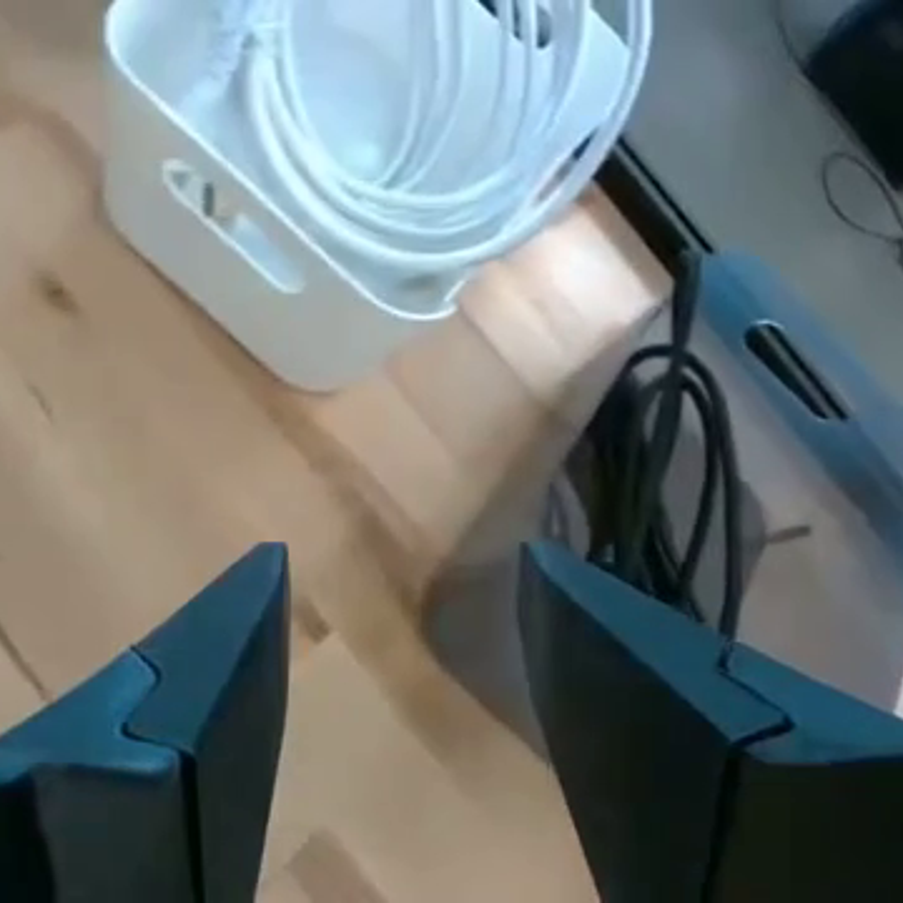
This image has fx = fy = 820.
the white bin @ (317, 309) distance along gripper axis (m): 0.17
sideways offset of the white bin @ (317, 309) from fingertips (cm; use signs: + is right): -2
